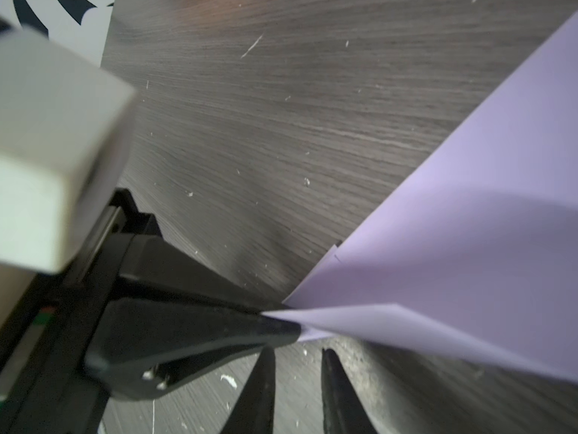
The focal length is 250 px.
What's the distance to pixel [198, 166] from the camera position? 21 centimeters
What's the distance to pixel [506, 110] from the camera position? 8 centimeters
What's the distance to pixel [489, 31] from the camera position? 9 centimeters
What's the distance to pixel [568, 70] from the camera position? 8 centimeters
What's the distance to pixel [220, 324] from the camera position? 10 centimeters
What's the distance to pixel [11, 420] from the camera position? 7 centimeters
